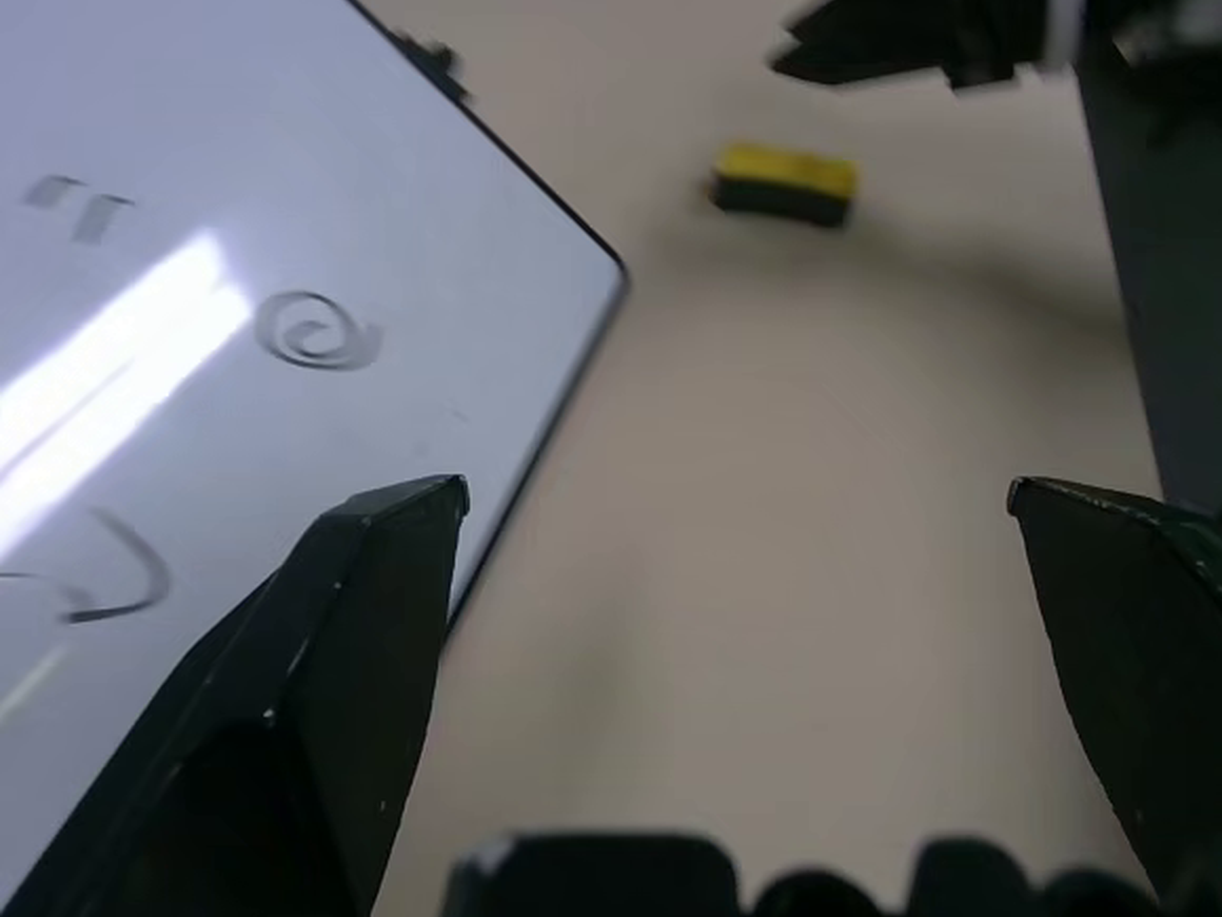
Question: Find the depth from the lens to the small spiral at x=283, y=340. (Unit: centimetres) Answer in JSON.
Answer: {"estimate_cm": 21.9}

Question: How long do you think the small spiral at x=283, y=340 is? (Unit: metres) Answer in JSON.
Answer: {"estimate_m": 0.031}

